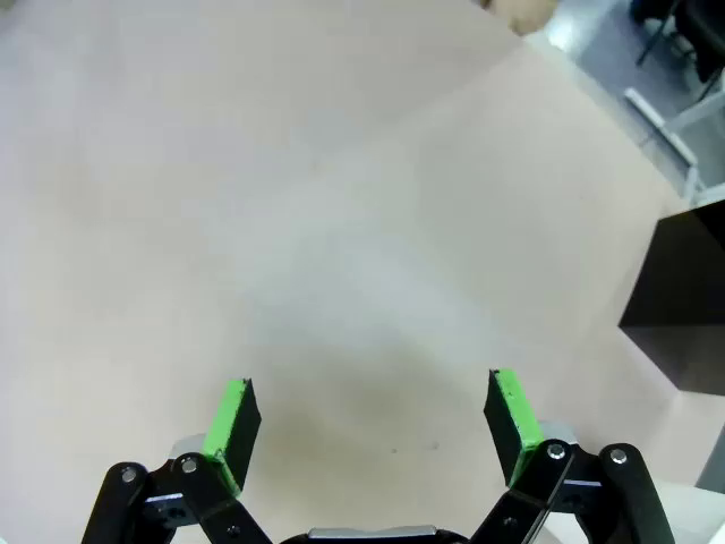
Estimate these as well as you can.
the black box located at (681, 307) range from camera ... 217 millimeters.
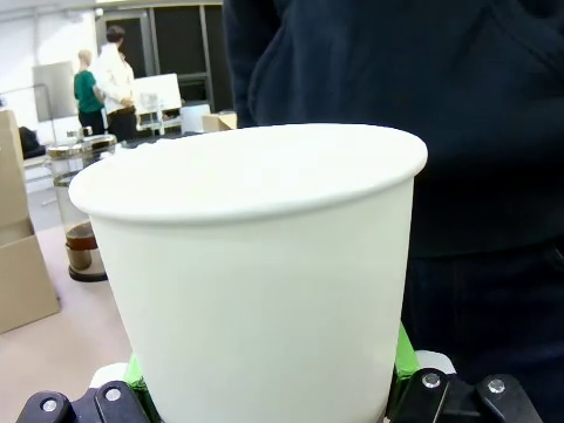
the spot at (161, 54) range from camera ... 5905 millimeters.
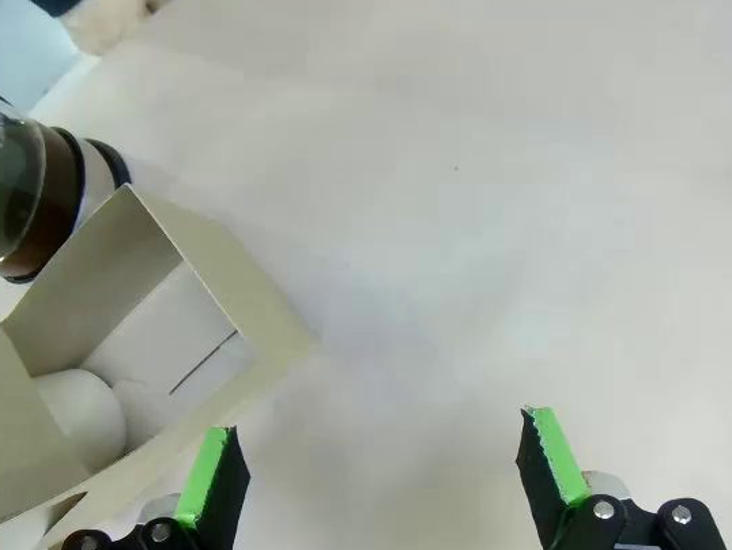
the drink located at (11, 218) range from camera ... 190 millimeters.
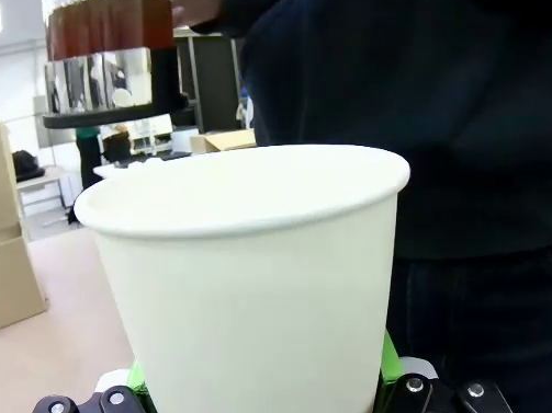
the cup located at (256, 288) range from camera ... 67 millimeters.
